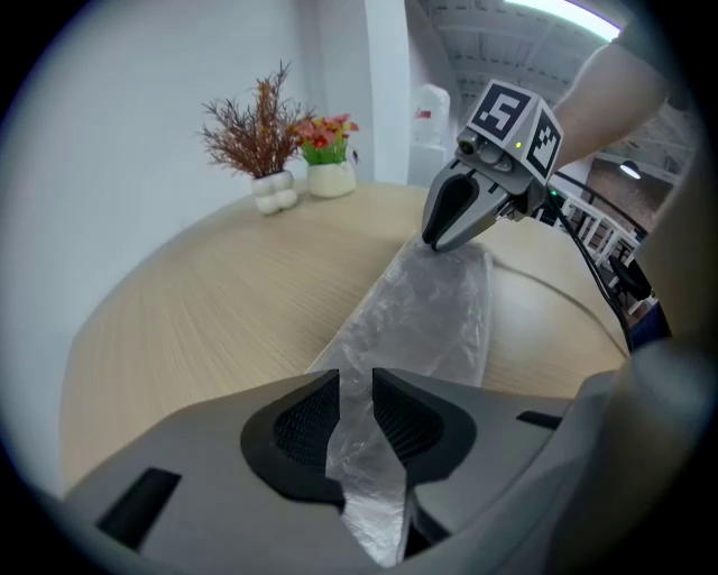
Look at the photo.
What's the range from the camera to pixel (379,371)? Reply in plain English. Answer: About 3.9 in.
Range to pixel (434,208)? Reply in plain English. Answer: That's 7.3 in.
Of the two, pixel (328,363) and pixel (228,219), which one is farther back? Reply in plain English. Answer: The farther one is pixel (228,219).
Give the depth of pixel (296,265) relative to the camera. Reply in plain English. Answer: It's 8.1 in away.
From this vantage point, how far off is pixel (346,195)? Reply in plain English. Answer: Looks like 15.3 in.
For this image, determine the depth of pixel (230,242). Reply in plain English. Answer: I'd say 10.9 in.
